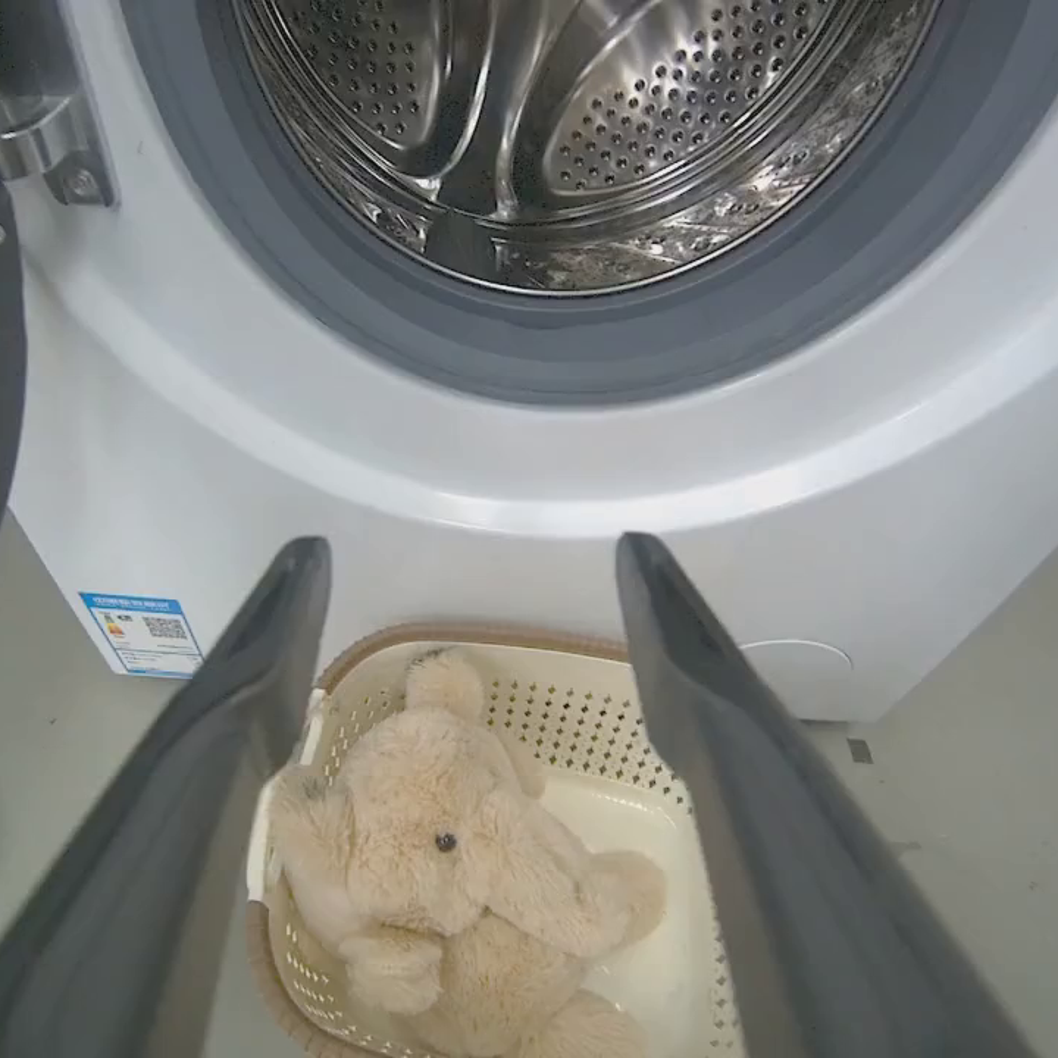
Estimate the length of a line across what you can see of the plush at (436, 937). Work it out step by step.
True size ≈ 12.6 cm
Edge pixels: (366, 1002), (561, 822)
Size in the image = √((561 − 366)² + (1002 − 822)²) = 265 px
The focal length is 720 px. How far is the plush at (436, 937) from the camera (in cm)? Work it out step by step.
Depth = focal length × true size ÷ size in the image = 720 × 12.6 ÷ 265 = 34.2 cm
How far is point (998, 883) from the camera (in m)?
0.507
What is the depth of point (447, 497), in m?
0.406
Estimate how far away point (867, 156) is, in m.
0.309
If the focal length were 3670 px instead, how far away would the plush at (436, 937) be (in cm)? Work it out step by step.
Depth = focal length × true size ÷ size in the image = 3670 × 12.6 ÷ 265 = 174.5 cm
